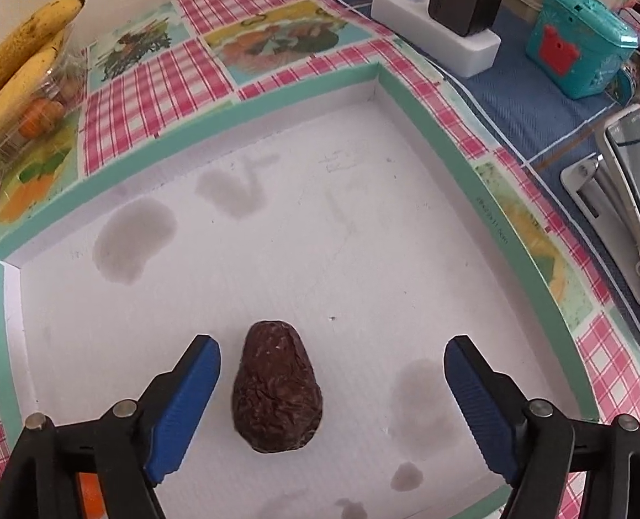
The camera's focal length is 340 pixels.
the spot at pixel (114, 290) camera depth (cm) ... 17
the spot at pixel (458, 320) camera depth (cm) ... 15
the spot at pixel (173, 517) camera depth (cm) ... 12
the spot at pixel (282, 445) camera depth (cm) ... 11
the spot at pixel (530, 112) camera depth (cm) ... 20
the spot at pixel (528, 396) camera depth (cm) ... 14
